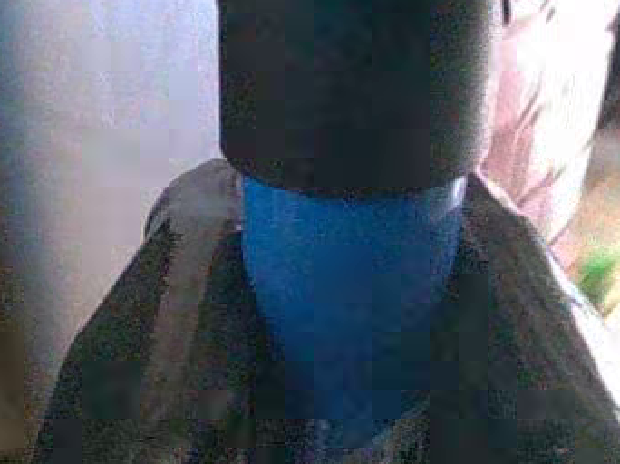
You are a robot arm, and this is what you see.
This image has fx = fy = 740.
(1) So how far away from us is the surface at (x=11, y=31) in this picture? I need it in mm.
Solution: 499 millimeters
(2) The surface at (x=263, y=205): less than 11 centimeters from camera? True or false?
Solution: true
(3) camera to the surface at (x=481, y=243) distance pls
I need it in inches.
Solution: 3.0 inches
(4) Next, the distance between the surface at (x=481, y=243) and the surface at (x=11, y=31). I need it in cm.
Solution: 50.2 centimeters
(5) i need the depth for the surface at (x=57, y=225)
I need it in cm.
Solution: 57.5 centimeters
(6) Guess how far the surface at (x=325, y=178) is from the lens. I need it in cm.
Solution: 6.0 centimeters
